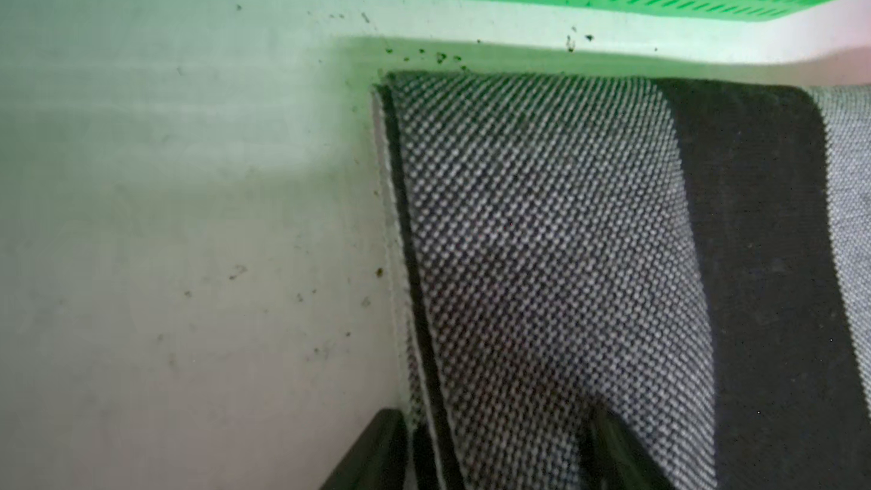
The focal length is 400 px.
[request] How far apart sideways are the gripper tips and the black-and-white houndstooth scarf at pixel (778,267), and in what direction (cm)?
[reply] Right: 8.7 cm.
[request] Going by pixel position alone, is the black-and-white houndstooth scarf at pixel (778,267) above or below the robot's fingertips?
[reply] Above.
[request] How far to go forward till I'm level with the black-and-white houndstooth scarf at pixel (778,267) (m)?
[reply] 0.040 m.
